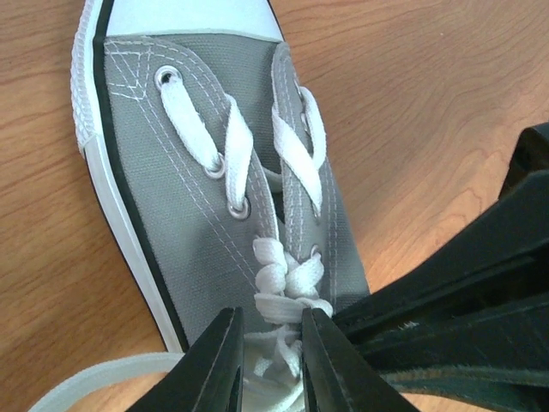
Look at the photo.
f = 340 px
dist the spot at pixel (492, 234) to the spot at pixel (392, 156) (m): 0.138
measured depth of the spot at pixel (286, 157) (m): 0.106
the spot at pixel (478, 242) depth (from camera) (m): 0.089
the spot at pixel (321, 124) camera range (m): 0.121
